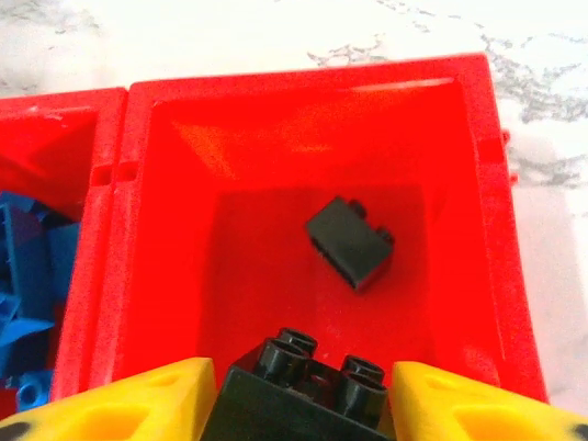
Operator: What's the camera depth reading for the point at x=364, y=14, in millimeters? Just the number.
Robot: 242
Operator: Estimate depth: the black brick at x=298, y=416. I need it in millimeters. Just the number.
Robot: 77
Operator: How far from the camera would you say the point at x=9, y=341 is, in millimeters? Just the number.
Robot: 166
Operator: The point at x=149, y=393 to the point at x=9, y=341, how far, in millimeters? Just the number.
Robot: 125
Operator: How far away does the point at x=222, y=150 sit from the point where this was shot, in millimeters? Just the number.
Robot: 175
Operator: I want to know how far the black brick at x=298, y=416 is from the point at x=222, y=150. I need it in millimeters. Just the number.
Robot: 120
